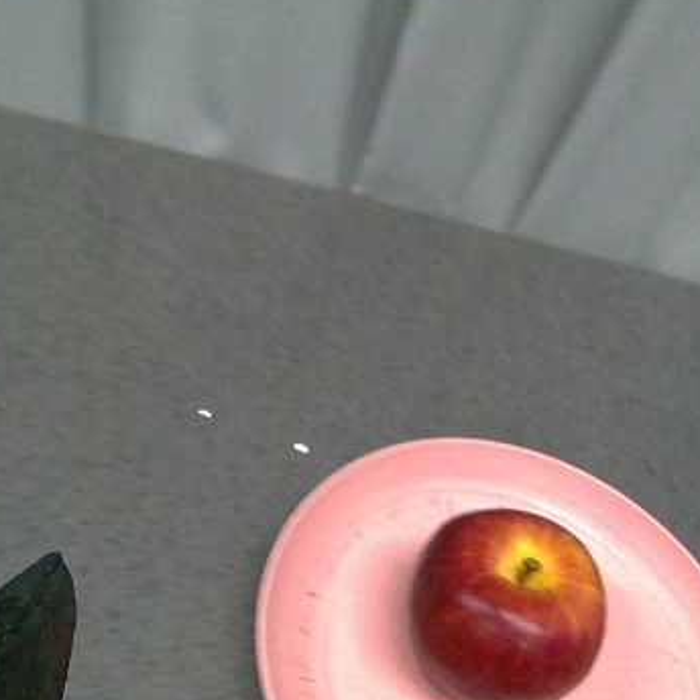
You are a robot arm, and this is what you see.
With the gripper as reference, the apple sits to the right.
Along the gripper's pointing direction, the apple lies ahead of the fingertips by 14.9 cm.
Viewed through the wrist-mounted camera, the apple is displaced vertically from the gripper's boresight by 13.5 cm down.
